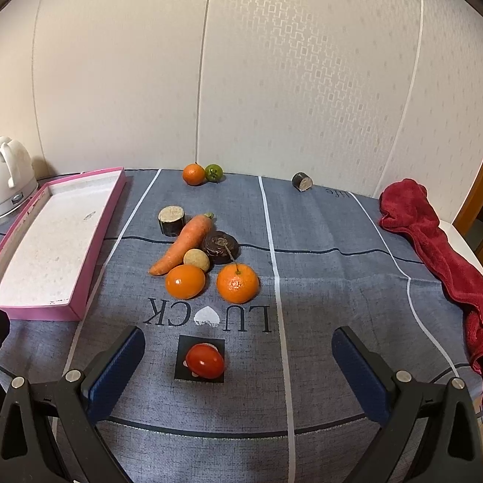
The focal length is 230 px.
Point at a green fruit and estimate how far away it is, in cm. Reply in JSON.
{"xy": [214, 173], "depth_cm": 37.3}
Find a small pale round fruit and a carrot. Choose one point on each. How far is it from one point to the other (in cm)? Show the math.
Small pale round fruit: pixel (194, 257), depth ≈ 23.2 cm
Carrot: pixel (191, 235), depth ≈ 25.4 cm
Offset in the image plane ≈ 2.6 cm
Depth offset = 25.4 − 23.2 = 2.2 cm
Total distance = √(offset in the image plane² + depth offset²) = √(2.6² + 2.2²) = 3.4 cm
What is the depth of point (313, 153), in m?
0.385
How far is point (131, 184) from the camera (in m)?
0.367
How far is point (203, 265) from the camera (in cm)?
23.2
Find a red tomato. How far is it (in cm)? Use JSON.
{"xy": [204, 359], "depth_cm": 16.0}
